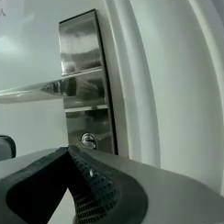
[request] Pick the farther one: the spot at pixel x=15, y=72 or the small round lock cylinder near x=86, y=140.
[reply] The more distant is the spot at pixel x=15, y=72.
[request] What's the distance from my viewpoint to the spot at pixel x=40, y=40?
[reply] Its depth is about 208 millimetres.
[request] From where this photo was taken, how far away is the spot at pixel x=128, y=89?
[reply] That's 158 millimetres.
[request] What's the depth of the spot at pixel x=165, y=56 in this frame?
[reply] Depth: 139 millimetres.
[request] the depth at the spot at pixel x=98, y=36?
[reply] Close to 184 millimetres.
[request] For this image, determine the depth of the spot at pixel x=85, y=138.
[reply] Maybe 189 millimetres.
